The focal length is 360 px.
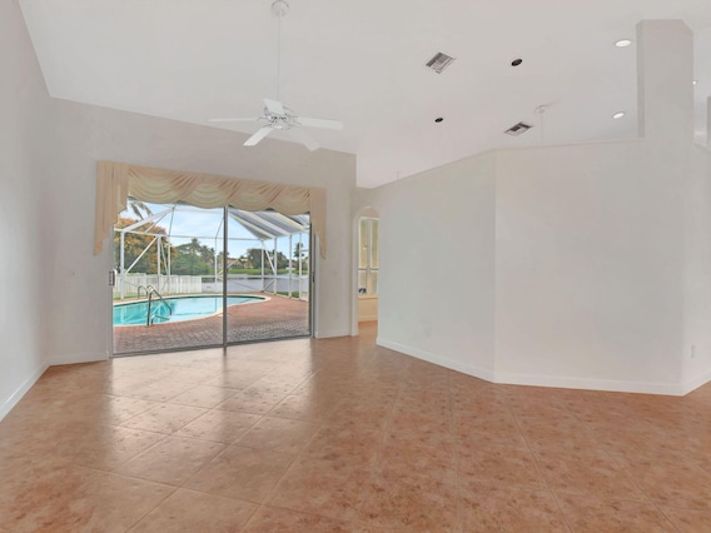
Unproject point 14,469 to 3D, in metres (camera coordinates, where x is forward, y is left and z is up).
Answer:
(2.13, 2.03, -1.21)

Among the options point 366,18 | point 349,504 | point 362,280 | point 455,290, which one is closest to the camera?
point 349,504

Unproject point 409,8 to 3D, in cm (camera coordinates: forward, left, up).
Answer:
(333, -50, 238)

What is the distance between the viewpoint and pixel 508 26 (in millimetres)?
3638

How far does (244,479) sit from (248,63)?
157 inches

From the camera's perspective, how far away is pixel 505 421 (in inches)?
113

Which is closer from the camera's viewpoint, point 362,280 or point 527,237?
point 527,237

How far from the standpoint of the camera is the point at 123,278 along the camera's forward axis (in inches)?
203

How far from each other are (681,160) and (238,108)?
16.2 feet

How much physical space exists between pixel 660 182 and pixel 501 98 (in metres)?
2.37

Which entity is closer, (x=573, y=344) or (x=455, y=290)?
(x=573, y=344)

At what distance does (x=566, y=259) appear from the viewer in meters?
3.67

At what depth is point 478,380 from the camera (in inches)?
153

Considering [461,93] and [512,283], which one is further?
[461,93]

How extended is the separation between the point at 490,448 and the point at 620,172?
2.92 metres

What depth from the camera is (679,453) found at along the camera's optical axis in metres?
2.38

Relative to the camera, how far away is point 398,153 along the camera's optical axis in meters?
6.73

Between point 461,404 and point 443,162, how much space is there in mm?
5360

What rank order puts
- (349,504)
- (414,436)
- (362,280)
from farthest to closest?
(362,280) → (414,436) → (349,504)

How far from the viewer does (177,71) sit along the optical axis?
160 inches

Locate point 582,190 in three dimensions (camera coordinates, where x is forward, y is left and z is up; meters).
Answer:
(3.61, -2.26, 0.75)

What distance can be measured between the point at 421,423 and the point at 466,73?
13.0 ft

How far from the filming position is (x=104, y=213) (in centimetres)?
448
